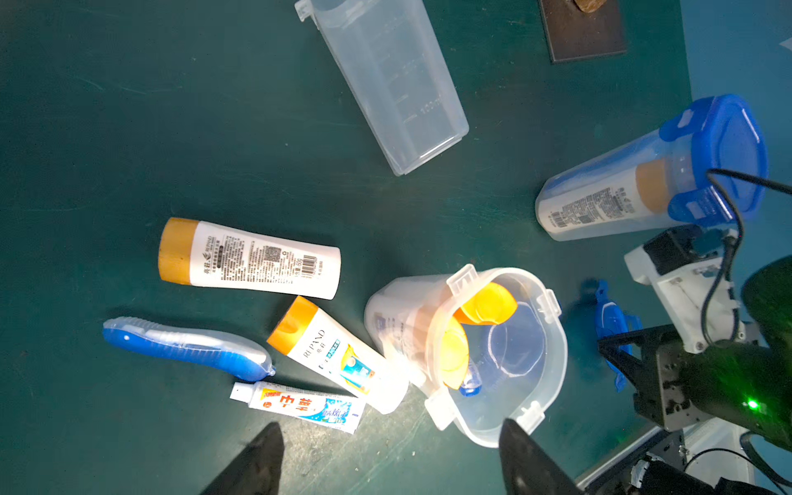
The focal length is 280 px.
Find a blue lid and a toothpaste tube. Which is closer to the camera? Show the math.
Blue lid: pixel (719, 114), depth ≈ 19.0 cm
Toothpaste tube: pixel (336, 411), depth ≈ 23.2 cm
Compare the depths: 19.0 < 23.2
Answer: blue lid
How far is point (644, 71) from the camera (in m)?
0.39
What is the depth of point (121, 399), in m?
0.19
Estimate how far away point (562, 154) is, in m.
0.33
